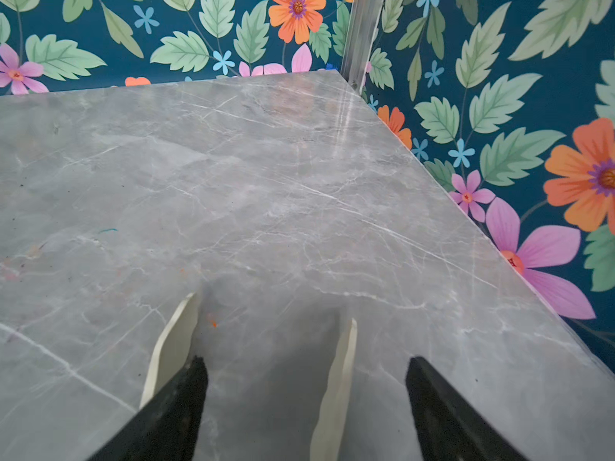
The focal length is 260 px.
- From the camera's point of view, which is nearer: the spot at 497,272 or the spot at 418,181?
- It looks like the spot at 497,272 is nearer.
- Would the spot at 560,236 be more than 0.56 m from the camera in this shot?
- no
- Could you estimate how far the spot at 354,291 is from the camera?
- Approximately 0.196 m.
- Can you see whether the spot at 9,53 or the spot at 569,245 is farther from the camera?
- It would be the spot at 9,53.
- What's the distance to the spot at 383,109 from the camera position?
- That's 0.432 m.
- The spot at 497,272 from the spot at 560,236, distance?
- Estimated: 0.086 m.
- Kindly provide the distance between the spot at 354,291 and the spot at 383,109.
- Close to 0.343 m.
